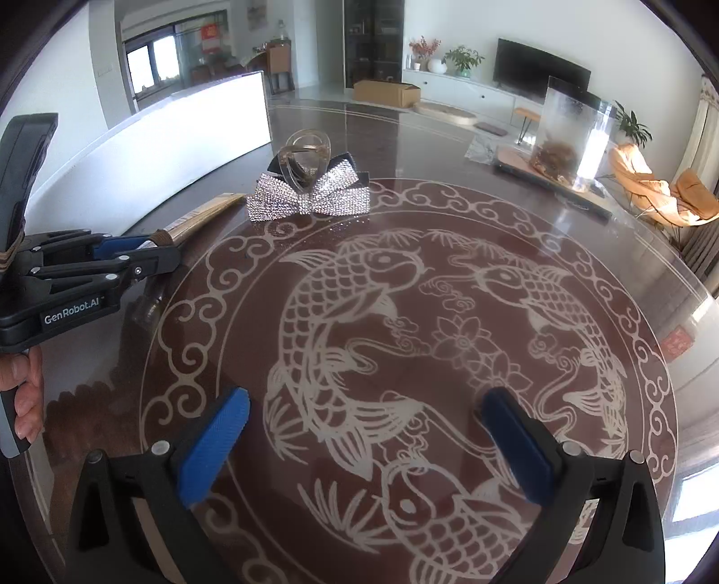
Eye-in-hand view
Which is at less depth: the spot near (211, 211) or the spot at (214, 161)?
spot near (211, 211)
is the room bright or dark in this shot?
bright, with daylight
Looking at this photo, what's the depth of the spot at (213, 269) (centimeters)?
16.5
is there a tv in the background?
yes, there is
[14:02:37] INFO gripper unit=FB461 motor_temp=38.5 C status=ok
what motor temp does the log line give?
38.5 C
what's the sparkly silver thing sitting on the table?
it's a hair clip with a rhinestone bow.
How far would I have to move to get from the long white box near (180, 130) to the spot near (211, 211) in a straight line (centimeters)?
12.4
